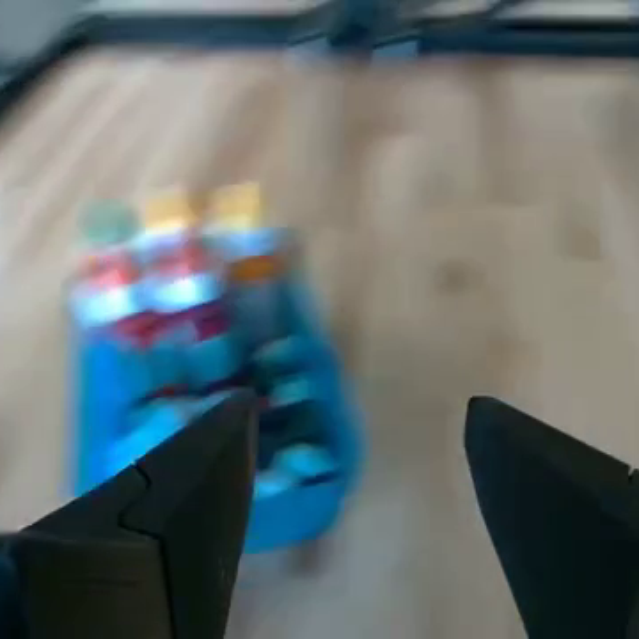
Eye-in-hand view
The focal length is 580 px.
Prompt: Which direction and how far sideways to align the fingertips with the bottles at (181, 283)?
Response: left: 3.4 in

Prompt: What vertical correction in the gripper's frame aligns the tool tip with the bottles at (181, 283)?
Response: down: 1.2 in

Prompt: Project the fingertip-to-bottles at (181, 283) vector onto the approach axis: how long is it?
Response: 7.9 in

